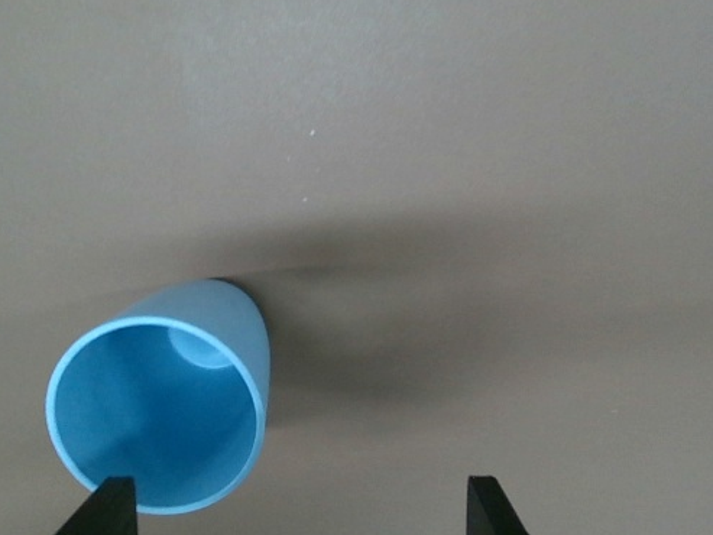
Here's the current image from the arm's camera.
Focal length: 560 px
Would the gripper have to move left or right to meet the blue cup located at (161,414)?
Left.
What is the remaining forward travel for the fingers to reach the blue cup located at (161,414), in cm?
10.9 centimetres.
